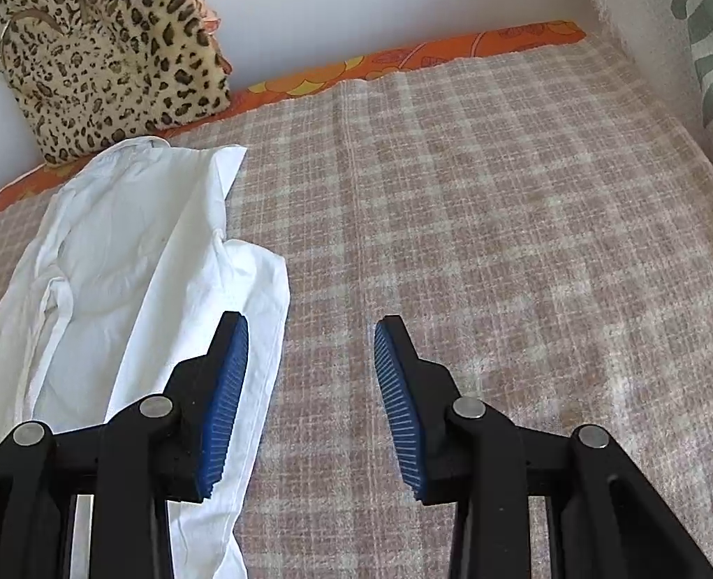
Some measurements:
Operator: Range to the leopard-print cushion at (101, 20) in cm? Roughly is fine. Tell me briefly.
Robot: The range from the camera to the leopard-print cushion at (101, 20) is 41cm.
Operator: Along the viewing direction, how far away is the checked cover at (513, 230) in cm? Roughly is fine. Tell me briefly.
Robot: From the viewpoint of this photo, the checked cover at (513, 230) is 32cm away.
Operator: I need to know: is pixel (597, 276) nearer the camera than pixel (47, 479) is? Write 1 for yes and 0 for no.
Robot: 0
